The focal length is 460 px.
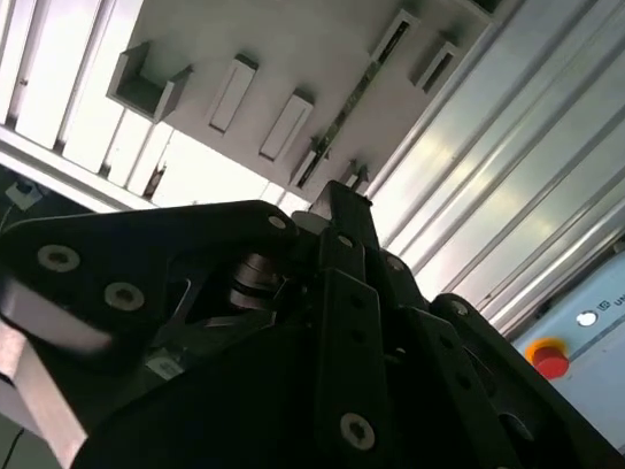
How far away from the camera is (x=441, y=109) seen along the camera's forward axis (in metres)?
0.342

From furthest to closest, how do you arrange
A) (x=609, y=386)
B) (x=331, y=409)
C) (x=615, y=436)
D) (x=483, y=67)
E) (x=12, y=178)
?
(x=12, y=178), (x=615, y=436), (x=609, y=386), (x=483, y=67), (x=331, y=409)

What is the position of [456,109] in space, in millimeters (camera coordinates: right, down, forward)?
(108, -94, 341)

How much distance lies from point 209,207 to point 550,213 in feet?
1.164

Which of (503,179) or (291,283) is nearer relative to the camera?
(291,283)

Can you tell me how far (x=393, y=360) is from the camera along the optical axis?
0.098 meters

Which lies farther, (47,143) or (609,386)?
(609,386)

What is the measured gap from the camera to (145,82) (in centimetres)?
32.8

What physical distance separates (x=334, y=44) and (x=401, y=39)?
0.046m

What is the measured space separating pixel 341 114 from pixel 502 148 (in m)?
0.130

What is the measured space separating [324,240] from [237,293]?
0.088 feet

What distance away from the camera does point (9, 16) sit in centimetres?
32.0

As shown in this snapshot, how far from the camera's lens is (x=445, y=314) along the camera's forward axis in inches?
4.80

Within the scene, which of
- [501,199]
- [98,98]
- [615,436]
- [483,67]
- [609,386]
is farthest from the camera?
[615,436]

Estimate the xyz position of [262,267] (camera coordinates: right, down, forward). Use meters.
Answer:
(-0.012, 0.008, 0.112)

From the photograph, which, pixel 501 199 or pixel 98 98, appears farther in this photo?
pixel 501 199

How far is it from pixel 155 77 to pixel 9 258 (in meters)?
0.293

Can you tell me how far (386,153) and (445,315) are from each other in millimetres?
248

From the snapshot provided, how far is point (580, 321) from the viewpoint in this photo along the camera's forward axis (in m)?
0.398

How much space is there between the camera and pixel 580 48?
0.315 metres

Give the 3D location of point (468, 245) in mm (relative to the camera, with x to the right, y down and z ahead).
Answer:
(138, 10, 403)

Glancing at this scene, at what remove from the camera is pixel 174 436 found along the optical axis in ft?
0.200

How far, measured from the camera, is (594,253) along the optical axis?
15.77 inches
